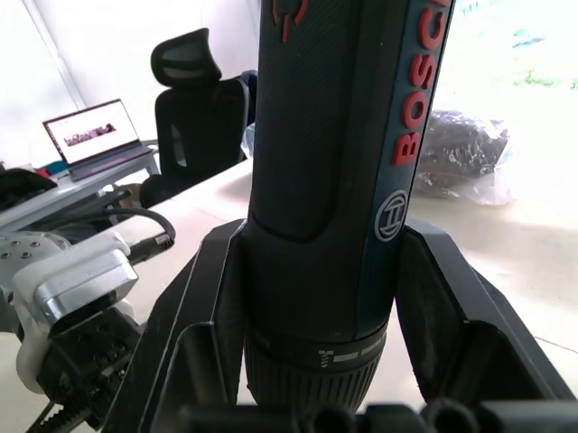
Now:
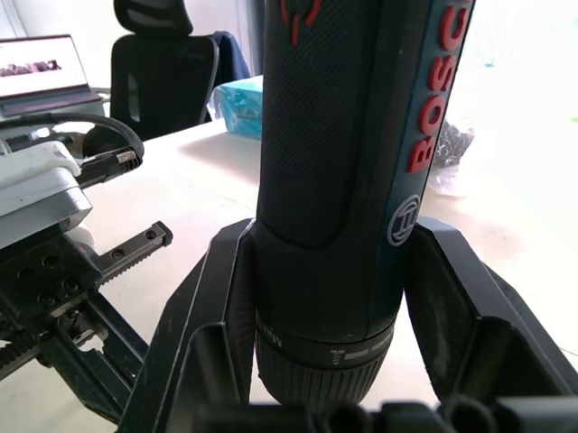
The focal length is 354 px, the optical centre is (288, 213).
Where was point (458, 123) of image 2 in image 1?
[489, 129]
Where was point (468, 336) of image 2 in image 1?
on the gripper
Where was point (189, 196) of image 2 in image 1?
hidden
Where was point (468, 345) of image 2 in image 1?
on the gripper
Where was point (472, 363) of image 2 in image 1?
on the gripper
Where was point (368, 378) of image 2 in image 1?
on the gripper
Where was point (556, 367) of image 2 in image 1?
on the gripper
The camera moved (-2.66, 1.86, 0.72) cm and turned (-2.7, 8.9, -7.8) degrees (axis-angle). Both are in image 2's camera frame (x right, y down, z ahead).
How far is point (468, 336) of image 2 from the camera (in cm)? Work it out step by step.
Same point in image 1: it moves with the camera, so can't triangulate
Depth by eye ≈ 6.0 cm
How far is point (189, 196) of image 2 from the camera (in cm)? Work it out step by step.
Same point in image 1: hidden, so can't triangulate
Depth by eye ≈ 46.0 cm
